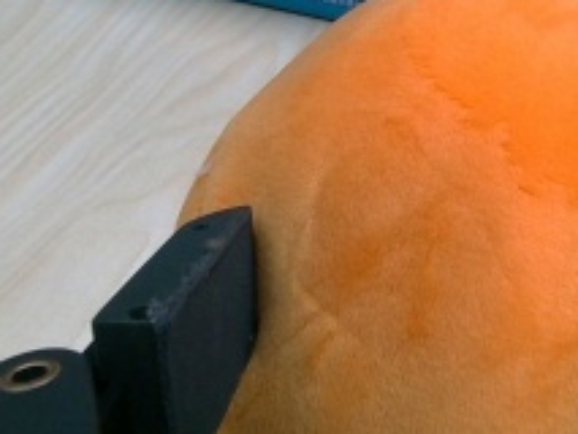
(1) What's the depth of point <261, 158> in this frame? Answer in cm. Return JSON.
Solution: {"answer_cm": 9.9}
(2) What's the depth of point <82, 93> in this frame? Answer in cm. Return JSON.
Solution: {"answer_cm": 26.1}
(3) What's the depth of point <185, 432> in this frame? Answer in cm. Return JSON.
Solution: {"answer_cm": 7.1}
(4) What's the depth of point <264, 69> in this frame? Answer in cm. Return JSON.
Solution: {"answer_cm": 27.1}
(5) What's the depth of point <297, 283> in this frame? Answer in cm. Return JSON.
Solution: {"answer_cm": 8.8}
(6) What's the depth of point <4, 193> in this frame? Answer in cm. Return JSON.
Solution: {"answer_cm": 22.3}
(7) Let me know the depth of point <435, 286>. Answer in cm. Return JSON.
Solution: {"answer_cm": 8.0}
